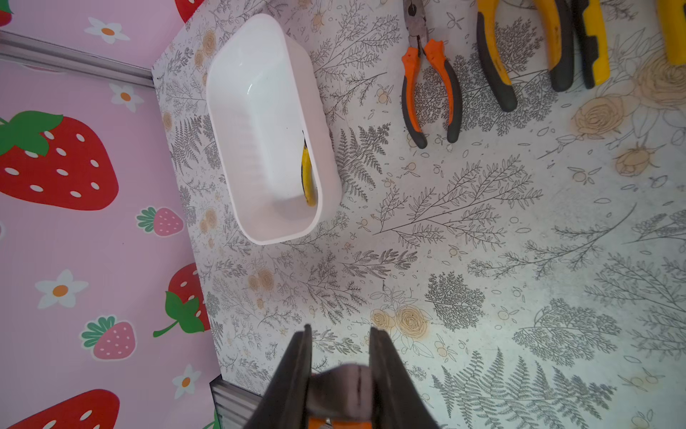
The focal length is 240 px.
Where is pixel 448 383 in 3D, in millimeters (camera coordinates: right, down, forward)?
(131, 192, 285)

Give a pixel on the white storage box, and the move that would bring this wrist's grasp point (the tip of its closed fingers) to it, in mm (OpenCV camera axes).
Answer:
(256,123), offset (-129, -178, 283)

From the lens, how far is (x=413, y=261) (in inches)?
11.30

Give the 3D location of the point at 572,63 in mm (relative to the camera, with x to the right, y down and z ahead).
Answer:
(180, -104, 183)

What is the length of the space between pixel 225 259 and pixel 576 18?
0.58m

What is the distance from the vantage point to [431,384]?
0.30 metres

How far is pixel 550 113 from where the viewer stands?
20.3 centimetres

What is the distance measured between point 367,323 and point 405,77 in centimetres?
29.0

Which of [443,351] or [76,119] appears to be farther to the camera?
[76,119]

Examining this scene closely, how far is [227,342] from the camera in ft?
1.83

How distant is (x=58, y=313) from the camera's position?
0.45m

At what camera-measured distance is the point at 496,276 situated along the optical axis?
9.54 inches

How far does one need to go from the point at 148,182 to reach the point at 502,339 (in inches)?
29.14

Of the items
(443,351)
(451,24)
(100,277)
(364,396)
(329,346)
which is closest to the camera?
(364,396)

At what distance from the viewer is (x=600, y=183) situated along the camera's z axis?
0.634 feet

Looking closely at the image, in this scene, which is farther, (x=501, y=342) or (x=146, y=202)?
(x=146, y=202)

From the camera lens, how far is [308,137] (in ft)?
0.86

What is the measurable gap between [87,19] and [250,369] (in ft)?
2.34
